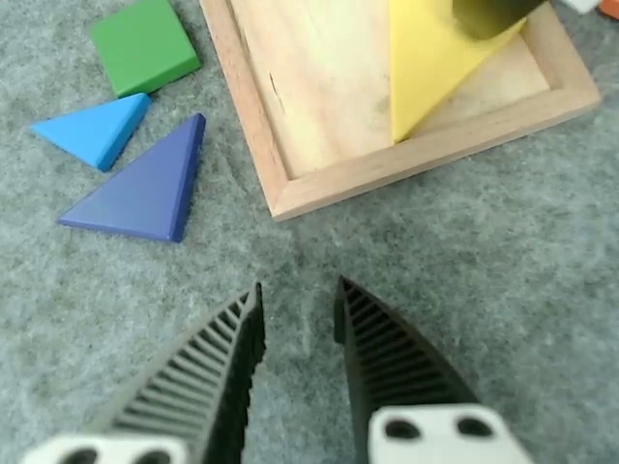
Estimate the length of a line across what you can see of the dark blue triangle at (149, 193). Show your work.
Real size: about 3.2 cm
Edge pixels: (127, 165), (182, 236)
Size in pixels = sqrt((182 - 127)^2 + (236 - 165)^2) = 90 px
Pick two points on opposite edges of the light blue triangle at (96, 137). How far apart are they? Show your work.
Real size: about 2.4 cm
Edge pixels: (88, 108), (106, 170)
Size in pixels = sqrt((106 - 88)^2 + (170 - 108)^2) = 65 px
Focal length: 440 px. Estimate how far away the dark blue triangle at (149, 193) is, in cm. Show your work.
Distance from the camera = focal length * real size / size in pixels = 440 * 3.2 / 90 = 15.6 cm
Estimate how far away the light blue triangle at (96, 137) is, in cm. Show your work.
Distance from the camera = focal length * real size / size in pixels = 440 * 2.4 / 65 = 16.2 cm
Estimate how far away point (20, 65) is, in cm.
17.3
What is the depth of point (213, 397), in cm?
8.4
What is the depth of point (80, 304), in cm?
15.4
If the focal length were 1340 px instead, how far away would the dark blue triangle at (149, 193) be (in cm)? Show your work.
Distance from the camera = focal length * real size / size in pixels = 1340 * 3.2 / 90 = 47.6 cm
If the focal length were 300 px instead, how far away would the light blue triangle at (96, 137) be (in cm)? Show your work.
Distance from the camera = focal length * real size / size in pixels = 300 * 2.4 / 65 = 11.1 cm
